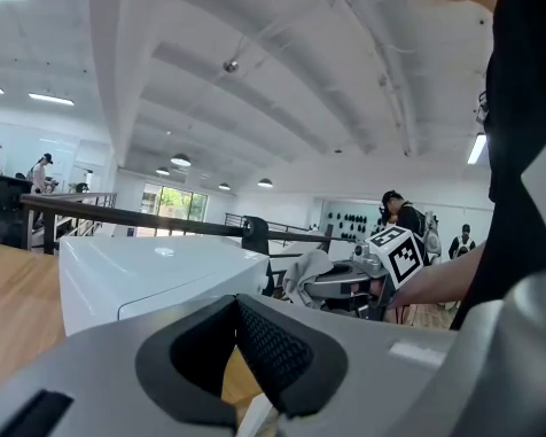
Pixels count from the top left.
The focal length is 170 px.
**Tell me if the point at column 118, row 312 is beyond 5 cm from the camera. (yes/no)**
Yes

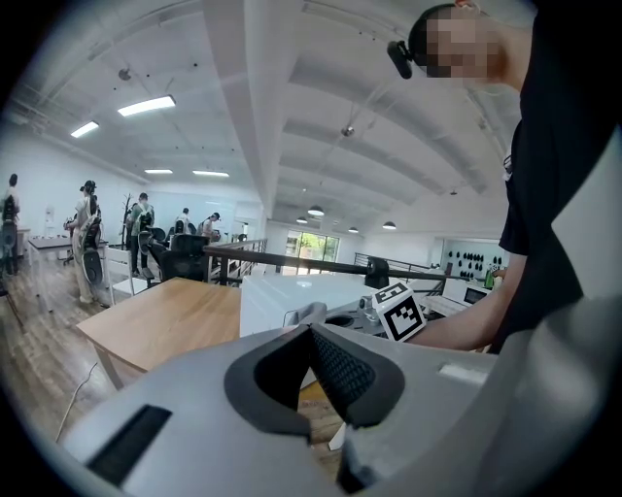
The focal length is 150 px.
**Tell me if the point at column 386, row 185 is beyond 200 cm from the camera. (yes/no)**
Yes

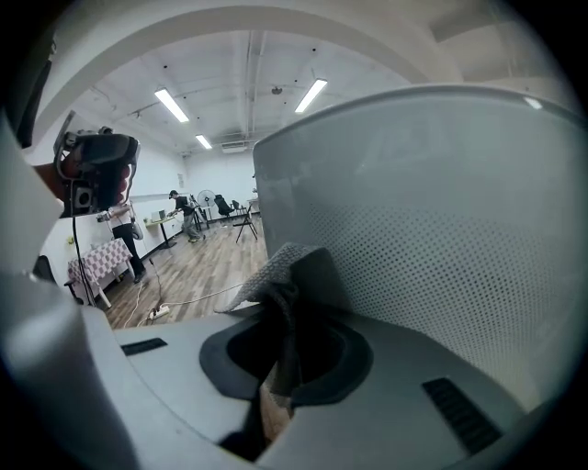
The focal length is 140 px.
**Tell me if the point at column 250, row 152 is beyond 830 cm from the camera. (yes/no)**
No

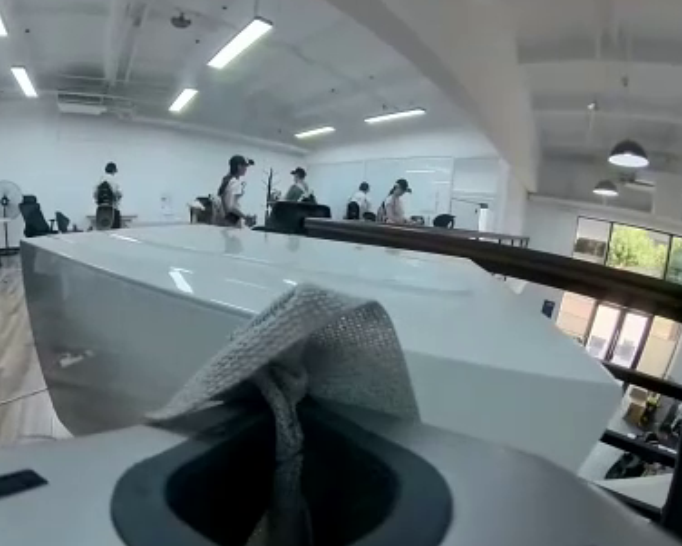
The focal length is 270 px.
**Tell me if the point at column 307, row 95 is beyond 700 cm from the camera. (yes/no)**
No

